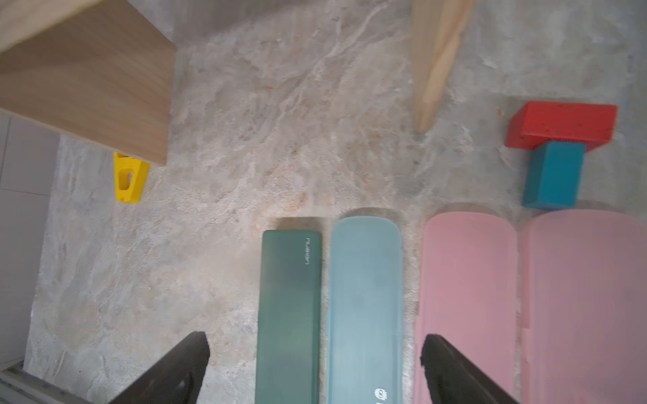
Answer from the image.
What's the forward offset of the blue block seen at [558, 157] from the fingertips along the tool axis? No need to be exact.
Around 5 inches.

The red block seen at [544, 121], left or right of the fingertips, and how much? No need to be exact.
8 inches to the right.

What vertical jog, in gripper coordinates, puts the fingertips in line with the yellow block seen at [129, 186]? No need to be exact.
2 inches down.

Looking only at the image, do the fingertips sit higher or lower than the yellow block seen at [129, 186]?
Lower.

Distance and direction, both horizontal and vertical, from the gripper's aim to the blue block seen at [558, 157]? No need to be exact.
8 inches to the right; 2 inches up.

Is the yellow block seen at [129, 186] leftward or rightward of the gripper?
Left.

